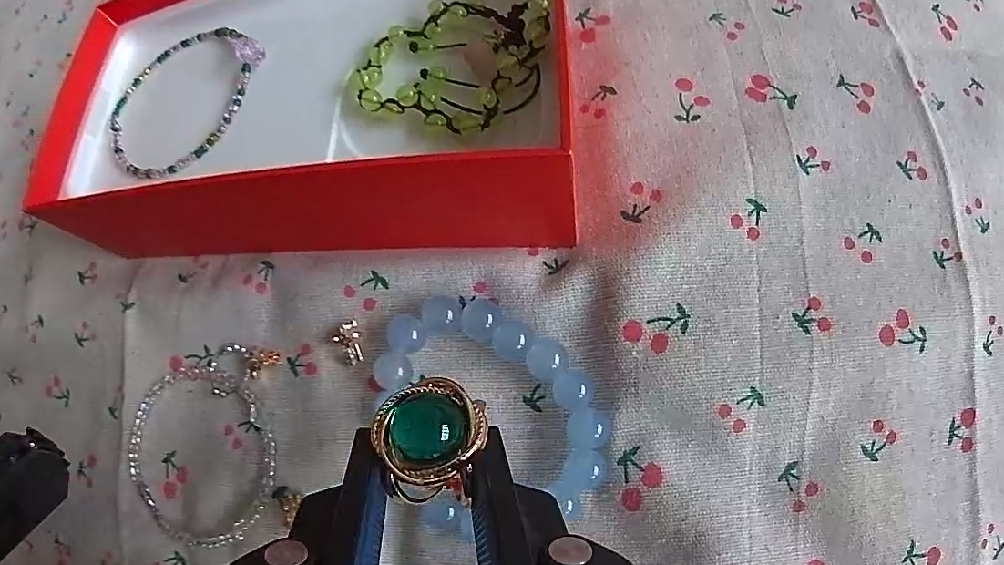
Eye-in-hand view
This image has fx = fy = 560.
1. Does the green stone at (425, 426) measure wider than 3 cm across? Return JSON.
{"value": false}
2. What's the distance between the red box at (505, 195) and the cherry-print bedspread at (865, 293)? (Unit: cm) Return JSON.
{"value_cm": 11}
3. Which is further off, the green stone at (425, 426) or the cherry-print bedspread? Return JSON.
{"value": "cherry-print bedspread"}
